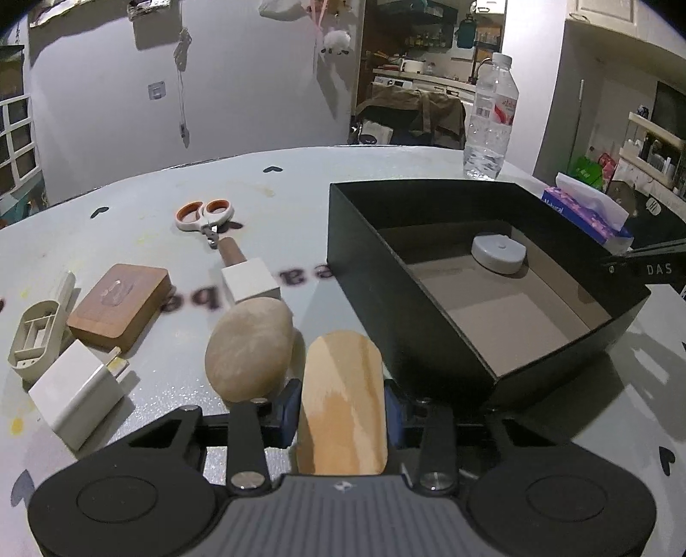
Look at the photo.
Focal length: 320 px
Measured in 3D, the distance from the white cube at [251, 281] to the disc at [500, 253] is 21.2 cm.
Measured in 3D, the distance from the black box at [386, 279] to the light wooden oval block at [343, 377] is 5.6 cm.
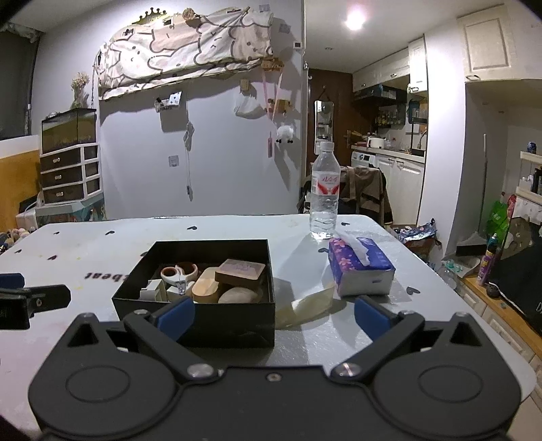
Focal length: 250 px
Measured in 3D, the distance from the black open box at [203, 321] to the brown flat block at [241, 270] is 12.5 cm.
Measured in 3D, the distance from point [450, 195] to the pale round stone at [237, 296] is 167.7 cm.
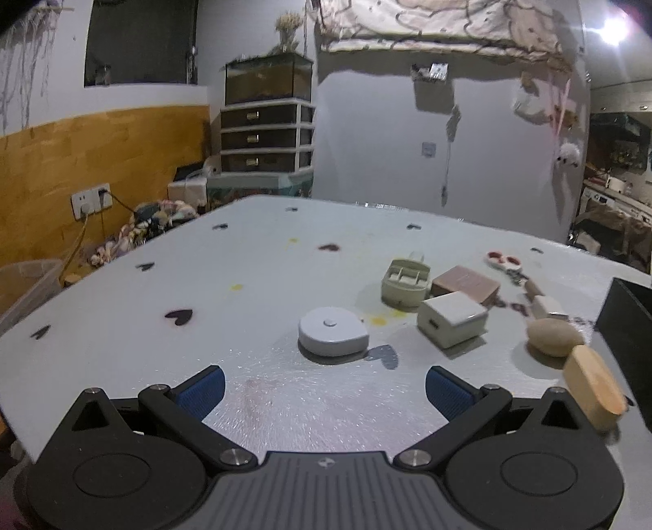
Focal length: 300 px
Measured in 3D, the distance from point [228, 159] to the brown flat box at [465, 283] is 105.8 cm.
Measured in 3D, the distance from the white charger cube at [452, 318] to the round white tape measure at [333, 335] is 10.1 cm.
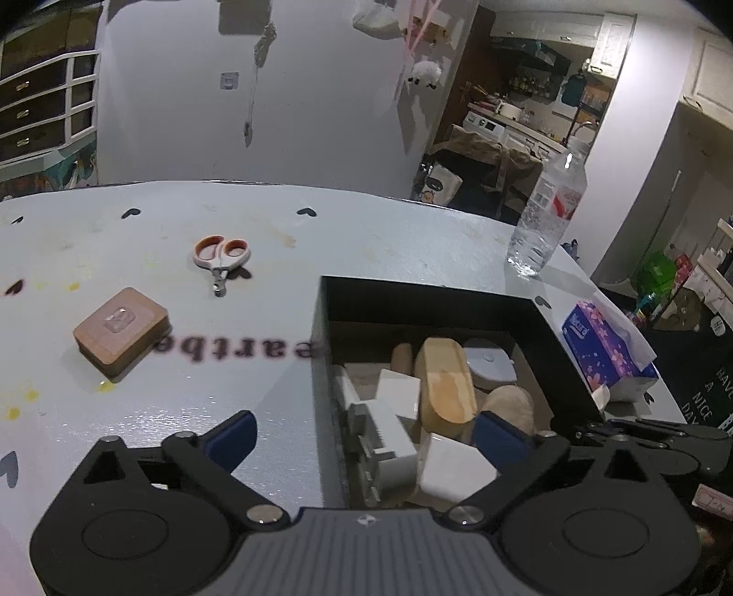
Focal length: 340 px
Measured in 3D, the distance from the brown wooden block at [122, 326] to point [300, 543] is 26.1 cm.
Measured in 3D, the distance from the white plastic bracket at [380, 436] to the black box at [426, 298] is 13.3 cm.
